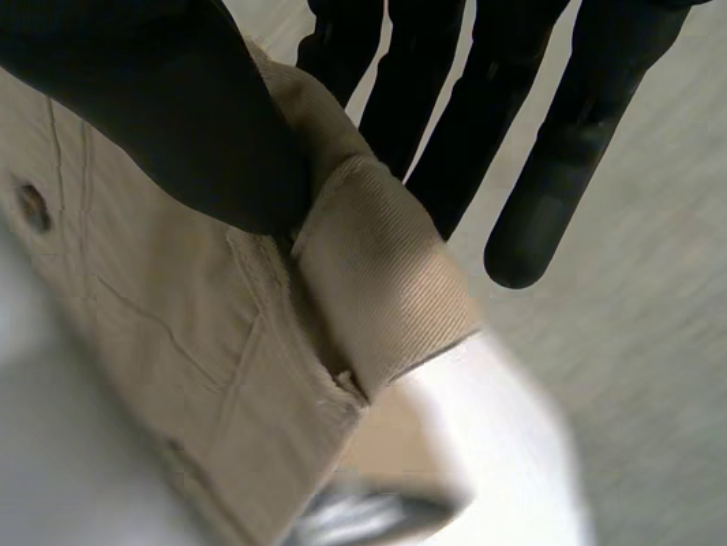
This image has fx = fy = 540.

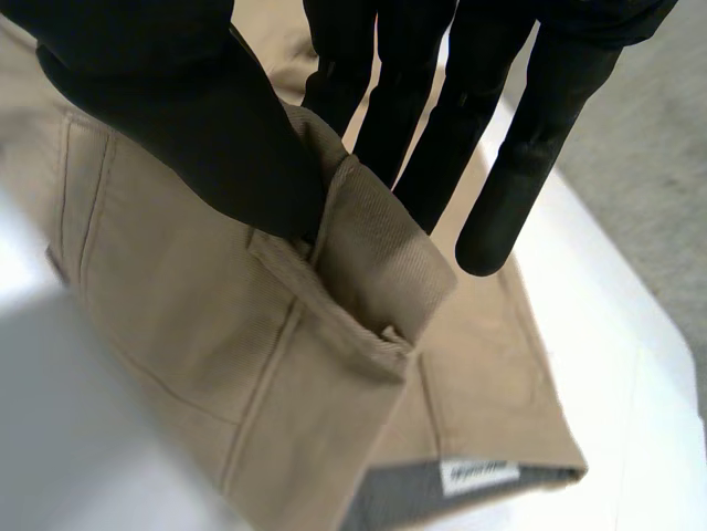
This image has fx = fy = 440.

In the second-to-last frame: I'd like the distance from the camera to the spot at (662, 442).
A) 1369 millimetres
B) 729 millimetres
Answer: B
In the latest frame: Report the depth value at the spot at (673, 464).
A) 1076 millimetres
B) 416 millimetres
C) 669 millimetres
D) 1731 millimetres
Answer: B
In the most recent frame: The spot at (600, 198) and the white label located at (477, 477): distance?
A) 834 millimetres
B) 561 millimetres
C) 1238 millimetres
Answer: B
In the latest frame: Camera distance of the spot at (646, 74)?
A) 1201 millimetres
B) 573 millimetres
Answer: B
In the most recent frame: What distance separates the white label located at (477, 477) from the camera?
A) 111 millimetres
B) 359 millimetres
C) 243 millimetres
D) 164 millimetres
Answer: C
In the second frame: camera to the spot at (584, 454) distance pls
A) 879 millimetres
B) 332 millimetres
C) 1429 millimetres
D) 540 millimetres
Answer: B
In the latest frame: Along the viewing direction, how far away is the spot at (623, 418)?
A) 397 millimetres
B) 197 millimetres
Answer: A
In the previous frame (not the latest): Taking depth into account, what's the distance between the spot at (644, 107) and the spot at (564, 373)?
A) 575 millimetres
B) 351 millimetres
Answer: B
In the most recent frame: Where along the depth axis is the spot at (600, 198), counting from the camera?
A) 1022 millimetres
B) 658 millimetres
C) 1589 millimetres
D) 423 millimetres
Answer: B
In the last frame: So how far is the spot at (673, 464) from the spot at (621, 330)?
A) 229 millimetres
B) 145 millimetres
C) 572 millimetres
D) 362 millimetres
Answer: B
